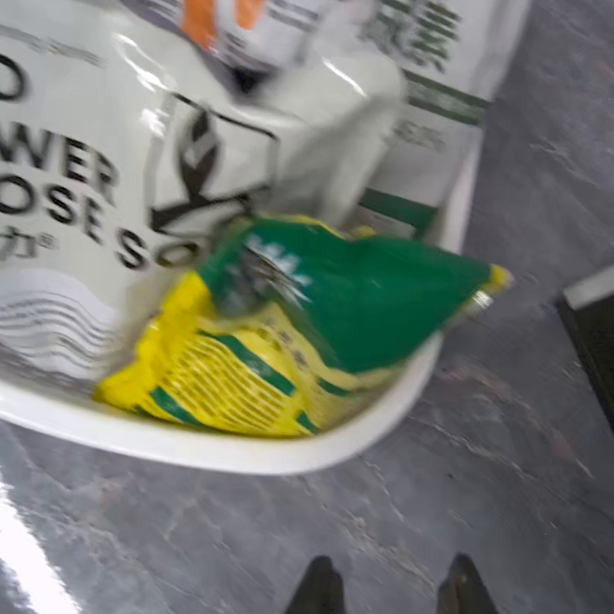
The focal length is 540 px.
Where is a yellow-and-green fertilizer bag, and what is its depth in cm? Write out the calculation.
Position in the image: (282, 334)
Edge pixels: (223, 241), (362, 407)
Apparent size = √((362 - 223)² + (407 - 241)²) = 217 px
True size ≈ 7.6 cm
Depth = focal length × true size / apparent size = 540 × 7.6 / 217 = 18.9 cm
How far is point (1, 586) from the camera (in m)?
0.258
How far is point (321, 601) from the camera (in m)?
0.086
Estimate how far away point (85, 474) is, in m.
0.277
